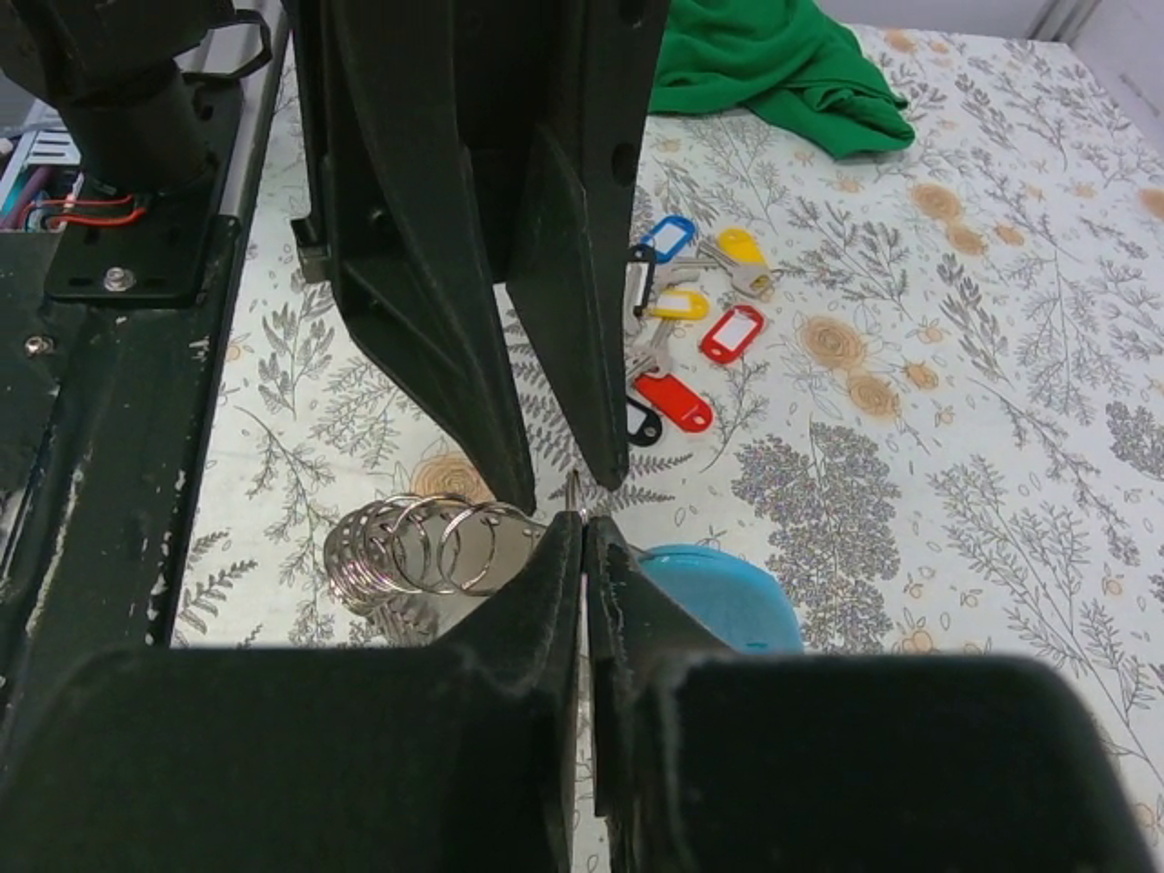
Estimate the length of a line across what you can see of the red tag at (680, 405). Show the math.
True span: about 4.3 cm
Opposite edges: (645, 374), (706, 427)
Apparent span = sqrt((706 - 645)^2 + (427 - 374)^2) = 81 px
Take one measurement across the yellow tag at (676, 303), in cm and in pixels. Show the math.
True span: about 3.1 cm
Opposite edges: (656, 301), (708, 307)
Apparent span = sqrt((708 - 656)^2 + (307 - 301)^2) = 52 px
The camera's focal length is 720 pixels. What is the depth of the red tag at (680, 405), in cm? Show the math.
Distance from the camera = focal length * true span / apparent span = 720 * 4.3 / 81 = 38.2 cm
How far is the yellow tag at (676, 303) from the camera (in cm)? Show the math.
Distance from the camera = focal length * true span / apparent span = 720 * 3.1 / 52 = 42.9 cm
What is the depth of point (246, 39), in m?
0.496
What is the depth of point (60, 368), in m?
0.335
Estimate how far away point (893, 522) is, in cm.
35.8
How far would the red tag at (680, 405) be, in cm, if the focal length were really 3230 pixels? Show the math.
Distance from the camera = focal length * true span / apparent span = 3230 * 4.3 / 81 = 171.5 cm
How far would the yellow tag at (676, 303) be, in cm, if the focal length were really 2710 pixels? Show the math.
Distance from the camera = focal length * true span / apparent span = 2710 * 3.1 / 52 = 161.6 cm
